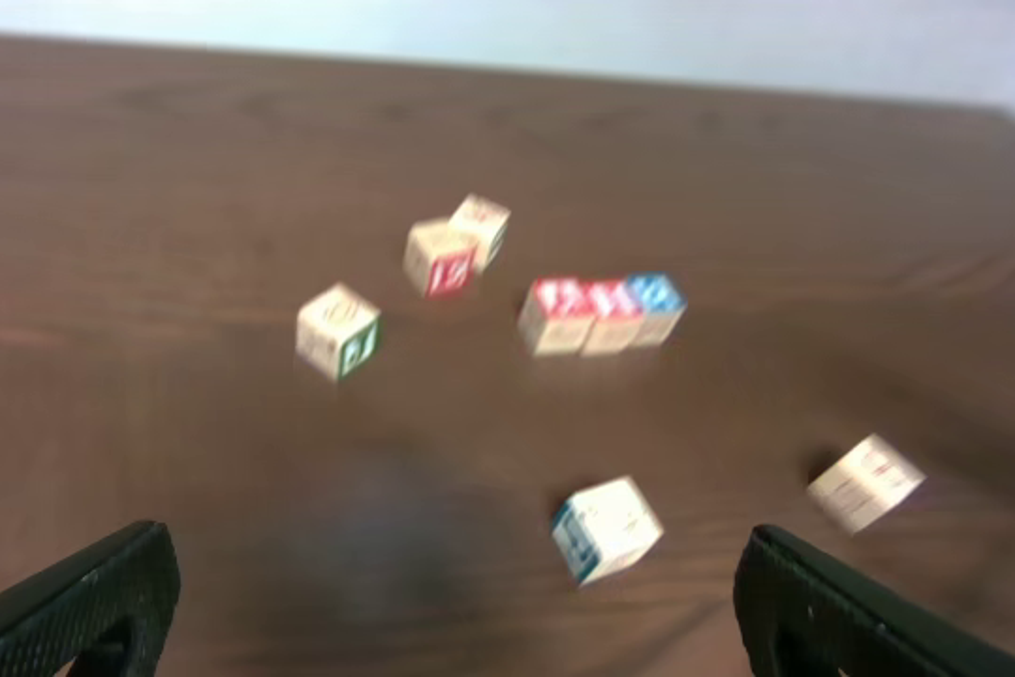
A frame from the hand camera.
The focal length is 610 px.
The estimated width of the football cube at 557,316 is 2in.
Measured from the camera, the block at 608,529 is 10in away.
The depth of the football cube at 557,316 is 13in.
